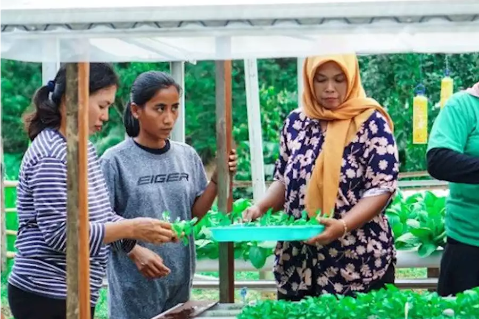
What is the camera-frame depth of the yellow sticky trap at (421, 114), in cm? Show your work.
Edges: (420, 84), (420, 144)
Physical size across the view ≈ 35.0 cm
Size in pixels = 144 - 84 = 60 px
Focal length ≈ 920 px
Distance = focal length * physical size / size in pixels = 920 * 35.0 / 60 = 536.7 cm
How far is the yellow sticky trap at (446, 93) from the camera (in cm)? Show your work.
Edges: (445, 75), (443, 105)
Physical size across the view ≈ 17.8 cm
Size in pixels = sqrt((445 - 443)^2 + (105 - 75)^2) = 30 px
Distance = focal length * physical size / size in pixels = 920 * 17.8 / 30 = 545.9 cm
